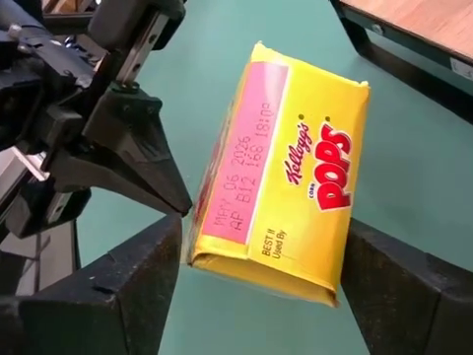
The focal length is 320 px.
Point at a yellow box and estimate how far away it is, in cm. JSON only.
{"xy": [268, 232], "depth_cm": 8.3}
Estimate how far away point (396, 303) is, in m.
0.069
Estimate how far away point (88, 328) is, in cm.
4.8
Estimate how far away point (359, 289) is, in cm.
8.4
